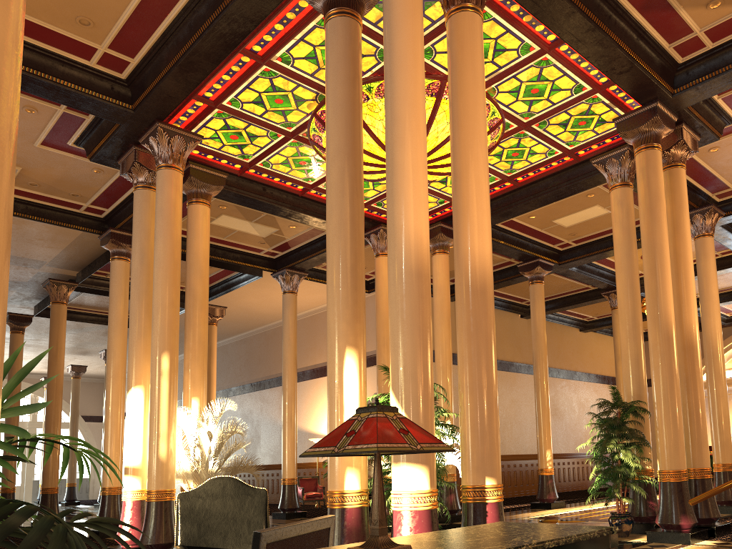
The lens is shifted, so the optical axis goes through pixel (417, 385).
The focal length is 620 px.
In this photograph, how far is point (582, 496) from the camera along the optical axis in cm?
1862

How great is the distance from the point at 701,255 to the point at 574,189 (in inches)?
123

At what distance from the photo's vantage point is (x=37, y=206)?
11515mm

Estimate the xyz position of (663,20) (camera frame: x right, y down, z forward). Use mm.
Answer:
(2873, -4301, 7327)

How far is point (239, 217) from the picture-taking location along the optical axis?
12537 mm

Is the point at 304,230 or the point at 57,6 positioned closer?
the point at 57,6

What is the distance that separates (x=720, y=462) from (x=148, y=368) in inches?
398

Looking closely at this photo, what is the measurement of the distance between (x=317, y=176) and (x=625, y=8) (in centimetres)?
559

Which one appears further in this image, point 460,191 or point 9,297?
point 9,297

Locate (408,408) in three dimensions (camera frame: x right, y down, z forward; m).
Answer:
(-0.05, 0.18, 4.78)

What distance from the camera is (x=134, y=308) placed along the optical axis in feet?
29.5

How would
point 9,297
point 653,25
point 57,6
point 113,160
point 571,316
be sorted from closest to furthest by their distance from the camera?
point 57,6 → point 653,25 → point 113,160 → point 9,297 → point 571,316

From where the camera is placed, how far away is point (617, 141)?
1003cm

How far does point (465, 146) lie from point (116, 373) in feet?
29.5

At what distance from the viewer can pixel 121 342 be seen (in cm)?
1205

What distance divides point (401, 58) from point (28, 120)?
6.66m

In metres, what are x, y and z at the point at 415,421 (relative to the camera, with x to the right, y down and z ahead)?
(0.01, 0.28, 4.76)

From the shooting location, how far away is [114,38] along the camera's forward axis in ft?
23.9

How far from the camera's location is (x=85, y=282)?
51.4 ft

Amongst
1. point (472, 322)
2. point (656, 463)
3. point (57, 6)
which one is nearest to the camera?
point (472, 322)

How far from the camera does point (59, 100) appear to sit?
792 cm

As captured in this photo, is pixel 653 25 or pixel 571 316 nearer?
pixel 653 25

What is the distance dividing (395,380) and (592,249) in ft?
36.9
